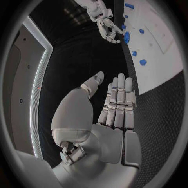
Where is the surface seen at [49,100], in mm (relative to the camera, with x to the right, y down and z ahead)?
(-887, 110, 789)

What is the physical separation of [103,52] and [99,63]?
0.201 metres

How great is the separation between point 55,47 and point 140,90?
2.169 m

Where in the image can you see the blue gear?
(127, 37)

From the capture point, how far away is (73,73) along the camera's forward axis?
31.14 inches

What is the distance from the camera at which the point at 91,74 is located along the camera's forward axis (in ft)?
2.359

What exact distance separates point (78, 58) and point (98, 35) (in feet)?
2.030

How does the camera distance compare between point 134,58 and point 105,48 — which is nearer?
point 134,58

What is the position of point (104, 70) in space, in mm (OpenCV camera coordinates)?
(130, -252, 694)

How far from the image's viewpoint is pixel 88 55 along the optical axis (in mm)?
812

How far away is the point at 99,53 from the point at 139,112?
0.851m

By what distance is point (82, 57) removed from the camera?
2.710 ft

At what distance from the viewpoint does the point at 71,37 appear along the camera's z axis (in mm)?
1066

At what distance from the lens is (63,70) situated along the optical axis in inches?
33.69

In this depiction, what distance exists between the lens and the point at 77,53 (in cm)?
88.0

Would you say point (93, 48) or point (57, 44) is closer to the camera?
point (93, 48)

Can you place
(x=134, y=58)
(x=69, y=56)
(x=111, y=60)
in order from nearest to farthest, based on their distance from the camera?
(x=134, y=58) → (x=111, y=60) → (x=69, y=56)

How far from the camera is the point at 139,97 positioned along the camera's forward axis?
0.648 ft
